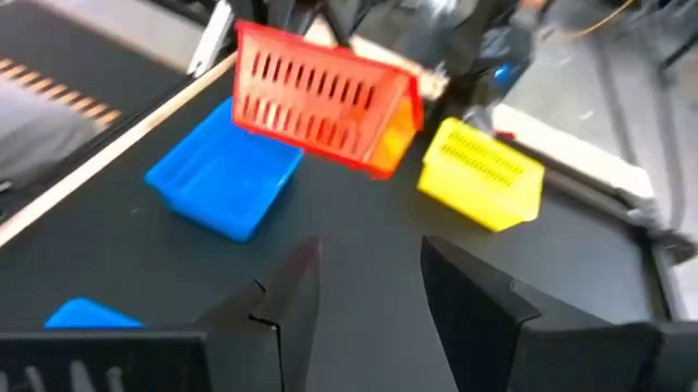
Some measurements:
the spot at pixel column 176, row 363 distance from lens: 0.03 m
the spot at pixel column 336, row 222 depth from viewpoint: 0.42 m
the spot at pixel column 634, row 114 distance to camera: 2.68 m
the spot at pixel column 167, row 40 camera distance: 1.79 m
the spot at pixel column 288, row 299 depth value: 0.07 m
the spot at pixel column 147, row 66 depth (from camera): 1.63 m
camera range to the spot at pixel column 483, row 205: 0.46 m
